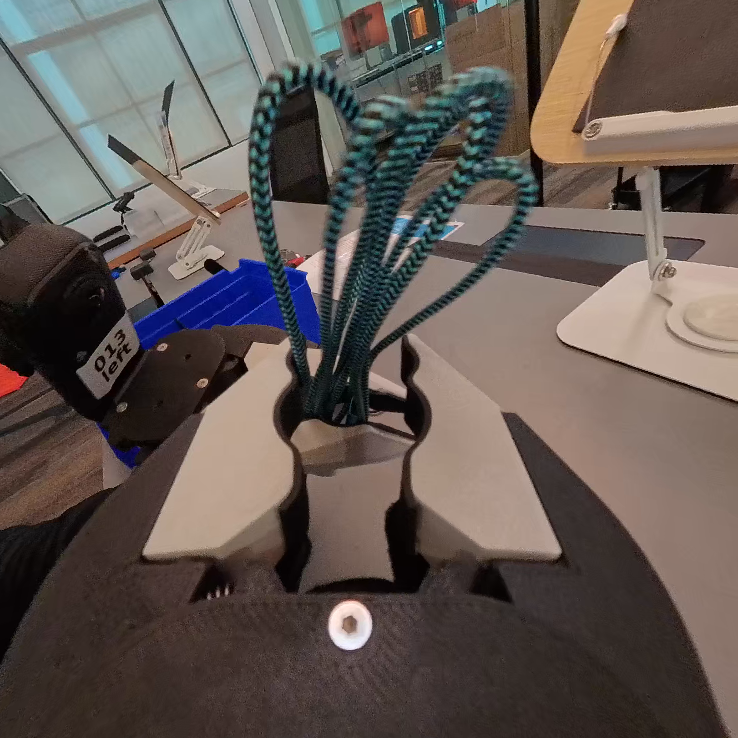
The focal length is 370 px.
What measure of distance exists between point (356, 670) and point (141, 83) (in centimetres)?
553.9

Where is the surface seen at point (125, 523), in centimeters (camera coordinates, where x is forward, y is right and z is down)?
(6.4, -4.4, 2.8)

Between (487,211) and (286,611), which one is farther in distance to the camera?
(487,211)

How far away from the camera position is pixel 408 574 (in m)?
0.253

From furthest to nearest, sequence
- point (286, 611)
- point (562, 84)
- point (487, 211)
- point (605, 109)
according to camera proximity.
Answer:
point (487, 211)
point (562, 84)
point (605, 109)
point (286, 611)

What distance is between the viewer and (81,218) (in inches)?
155.27

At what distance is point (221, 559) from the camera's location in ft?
0.199

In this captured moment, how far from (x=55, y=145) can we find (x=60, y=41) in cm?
91.8

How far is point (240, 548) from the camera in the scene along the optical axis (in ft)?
0.204

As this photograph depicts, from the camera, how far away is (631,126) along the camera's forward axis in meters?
0.254

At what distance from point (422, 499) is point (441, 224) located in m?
0.066

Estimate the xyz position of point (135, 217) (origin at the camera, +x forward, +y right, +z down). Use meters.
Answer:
(1.686, -1.102, -0.708)

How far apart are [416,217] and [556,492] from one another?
7.0cm

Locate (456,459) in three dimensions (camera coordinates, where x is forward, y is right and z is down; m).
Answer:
(0.080, 0.019, 0.020)

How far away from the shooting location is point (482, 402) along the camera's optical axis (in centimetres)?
9.8

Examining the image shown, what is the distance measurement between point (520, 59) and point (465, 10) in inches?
114.86

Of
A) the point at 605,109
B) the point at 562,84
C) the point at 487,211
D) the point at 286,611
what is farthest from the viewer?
the point at 487,211

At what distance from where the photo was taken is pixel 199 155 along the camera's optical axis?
4.452 m

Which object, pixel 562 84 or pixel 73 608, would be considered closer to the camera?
pixel 73 608

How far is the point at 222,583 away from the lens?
0.062 meters

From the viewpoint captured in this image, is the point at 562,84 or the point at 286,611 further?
the point at 562,84

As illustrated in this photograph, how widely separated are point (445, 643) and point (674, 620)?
0.036 metres

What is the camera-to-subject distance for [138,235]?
172.5 centimetres
